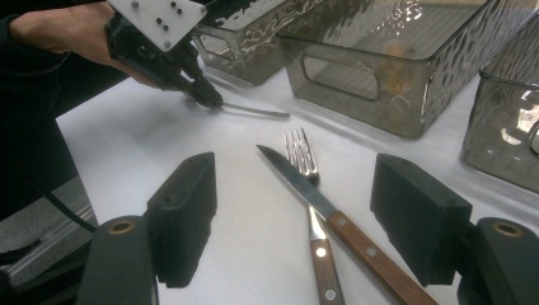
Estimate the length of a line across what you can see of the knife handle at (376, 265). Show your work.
Physical size: about 1.3 cm
Edge pixels: (371, 271), (386, 256)
Apparent size = sqrt((386 - 371)^2 + (271 - 256)^2) = 21 px
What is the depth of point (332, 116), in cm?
28.5
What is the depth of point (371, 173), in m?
0.224
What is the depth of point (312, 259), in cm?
18.9
